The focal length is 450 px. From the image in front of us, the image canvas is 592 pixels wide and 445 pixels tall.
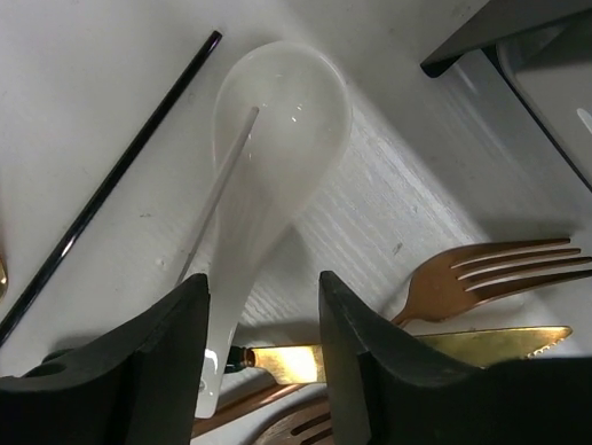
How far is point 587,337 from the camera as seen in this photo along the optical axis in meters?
0.172

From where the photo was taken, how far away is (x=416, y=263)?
0.166 m

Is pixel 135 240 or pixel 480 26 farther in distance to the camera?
pixel 135 240

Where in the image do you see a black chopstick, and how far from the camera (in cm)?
(105,186), 15.9 cm

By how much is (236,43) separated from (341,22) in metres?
0.035

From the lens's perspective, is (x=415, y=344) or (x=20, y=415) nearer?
(x=20, y=415)

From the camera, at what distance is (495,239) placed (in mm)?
163

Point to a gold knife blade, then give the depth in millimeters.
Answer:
(492, 345), 164 millimeters

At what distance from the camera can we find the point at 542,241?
162 mm

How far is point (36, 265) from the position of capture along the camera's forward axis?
0.553ft

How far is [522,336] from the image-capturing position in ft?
0.533

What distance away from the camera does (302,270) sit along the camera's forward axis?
16.7 centimetres

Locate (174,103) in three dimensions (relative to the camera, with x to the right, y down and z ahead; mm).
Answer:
(-41, -40, 152)

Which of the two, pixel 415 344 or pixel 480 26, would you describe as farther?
pixel 480 26

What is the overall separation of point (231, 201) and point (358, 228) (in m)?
0.046

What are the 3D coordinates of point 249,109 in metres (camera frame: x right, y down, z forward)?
(-0.016, -0.038, 0.151)

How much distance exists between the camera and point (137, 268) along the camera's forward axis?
169 millimetres

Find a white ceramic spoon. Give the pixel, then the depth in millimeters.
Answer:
(271, 140), 154 millimeters

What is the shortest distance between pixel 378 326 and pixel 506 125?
9.5 cm

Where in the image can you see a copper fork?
[495, 272]
